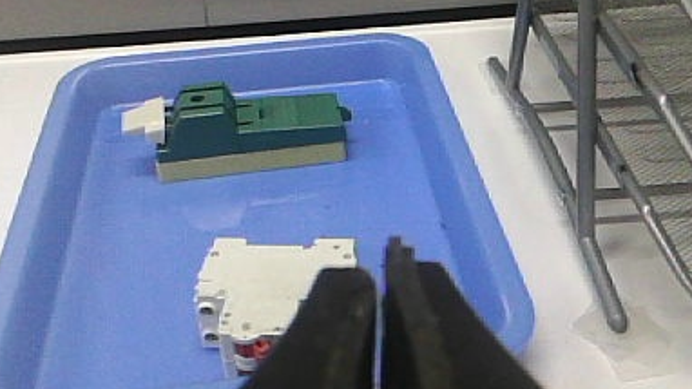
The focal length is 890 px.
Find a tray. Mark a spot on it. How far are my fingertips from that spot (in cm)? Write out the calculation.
Where the fingertips would meet: pixel (375, 374), depth ≈ 11.6 cm
Tray: pixel (67, 321), depth ≈ 45.9 cm
Forward = object depth − fingertip depth = 45.9 − 11.6 = 34.3 cm
Right of the fingertips ≈ -15.8 cm
Down from the fingertips ≈ 7.0 cm
Total distance = √(forward² + right² + down²) = √(34.3² + (-15.8)² + 7.0²) = 38.4 cm
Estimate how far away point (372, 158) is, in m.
0.571
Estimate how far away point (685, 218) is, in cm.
50.0
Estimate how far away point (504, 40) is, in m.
0.704
